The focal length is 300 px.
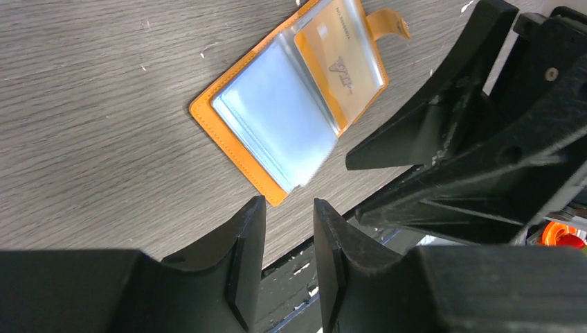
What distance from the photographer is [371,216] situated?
6.49 inches

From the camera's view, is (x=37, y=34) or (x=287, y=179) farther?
(x=287, y=179)

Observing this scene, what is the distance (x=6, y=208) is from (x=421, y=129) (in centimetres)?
23.0

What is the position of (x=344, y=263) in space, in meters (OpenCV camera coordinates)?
(0.012, 0.022, 0.068)

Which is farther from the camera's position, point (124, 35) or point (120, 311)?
point (124, 35)

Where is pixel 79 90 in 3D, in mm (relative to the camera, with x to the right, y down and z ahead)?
(-109, -39, 150)

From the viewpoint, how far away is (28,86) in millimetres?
139

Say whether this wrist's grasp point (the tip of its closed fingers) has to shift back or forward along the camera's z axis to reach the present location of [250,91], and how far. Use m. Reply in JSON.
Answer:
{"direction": "forward", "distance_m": 0.045}

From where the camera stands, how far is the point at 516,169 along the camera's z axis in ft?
0.468

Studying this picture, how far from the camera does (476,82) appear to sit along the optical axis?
0.545 feet

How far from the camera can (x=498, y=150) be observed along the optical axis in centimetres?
13.0

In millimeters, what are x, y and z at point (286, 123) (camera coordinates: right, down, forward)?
(-5, -32, 218)

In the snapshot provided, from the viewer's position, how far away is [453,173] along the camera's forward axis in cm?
14.1

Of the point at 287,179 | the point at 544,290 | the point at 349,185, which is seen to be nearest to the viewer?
the point at 544,290

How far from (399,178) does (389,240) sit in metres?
0.074

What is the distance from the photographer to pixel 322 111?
234 millimetres

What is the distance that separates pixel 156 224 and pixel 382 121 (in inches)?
8.71

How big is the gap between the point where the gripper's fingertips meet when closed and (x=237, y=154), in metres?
0.072

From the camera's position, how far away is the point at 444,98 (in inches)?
6.84

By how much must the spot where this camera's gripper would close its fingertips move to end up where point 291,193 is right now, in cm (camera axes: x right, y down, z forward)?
(0.1, 0.4, 10.1)

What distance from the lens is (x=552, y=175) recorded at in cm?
12.9

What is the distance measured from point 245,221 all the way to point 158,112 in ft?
0.345

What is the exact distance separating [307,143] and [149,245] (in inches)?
5.20

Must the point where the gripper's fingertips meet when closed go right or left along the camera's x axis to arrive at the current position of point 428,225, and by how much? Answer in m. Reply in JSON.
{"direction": "right", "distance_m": 0.080}

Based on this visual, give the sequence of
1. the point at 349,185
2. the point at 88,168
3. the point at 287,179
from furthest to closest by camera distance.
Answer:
the point at 349,185 → the point at 287,179 → the point at 88,168

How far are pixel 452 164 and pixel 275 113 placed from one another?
0.385ft

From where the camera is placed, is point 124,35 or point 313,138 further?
point 313,138
